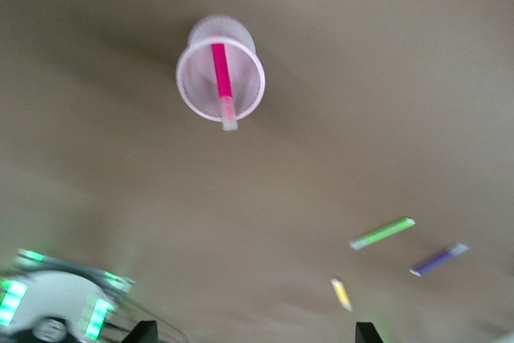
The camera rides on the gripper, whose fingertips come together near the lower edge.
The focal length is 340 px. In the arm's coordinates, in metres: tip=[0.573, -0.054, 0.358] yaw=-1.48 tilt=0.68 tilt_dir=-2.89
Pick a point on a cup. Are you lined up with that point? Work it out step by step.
Cup: at (194, 82)
Going straight down, the gripper lands at: (232, 59)
Offset right in the picture ≈ -0.046 m
Offset up in the picture ≈ -0.009 m
Picture right, in the arm's axes = (cos(yaw), sin(yaw)) = (cos(-1.48), sin(-1.48)) = (0.091, -0.996)
Picture up, in the arm's axes = (-sin(yaw), cos(yaw)) = (0.996, 0.091)
Move = offset right × picture right + offset up × picture up = -0.046 × (0.091, -0.996) + (-0.009) × (0.996, 0.091) = (-0.013, 0.045) m
New position = tip + move = (0.573, -0.054) + (-0.013, 0.045) = (0.560, -0.009) m
Distance to move = √((-0.013)² + 0.045²) = 0.047 m
Lined up (within 0.02 m)? 0.047 ≥ 0.02, so no
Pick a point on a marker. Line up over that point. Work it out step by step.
Marker: at (222, 71)
Going straight down, the gripper lands at: (232, 59)
Offset right in the picture ≈ -0.012 m
Offset up in the picture ≈ 0.006 m (as if seen from straight overhead; perspective puts the point's pixel below the landing spot)
Picture right, in the arm's axes = (cos(yaw), sin(yaw)) = (cos(-1.48), sin(-1.48)) = (0.091, -0.996)
Picture up, in the arm's axes = (-sin(yaw), cos(yaw)) = (0.996, 0.091)
Move = offset right × picture right + offset up × picture up = -0.012 × (0.091, -0.996) + 0.006 × (0.996, 0.091) = (0.005, 0.012) m
New position = tip + move = (0.573, -0.054) + (0.005, 0.012) = (0.578, -0.042) m
Distance to move = √(0.005² + 0.012²) = 0.013 m
Lined up already (within 0.02 m)? 0.013 < 0.02, so yes
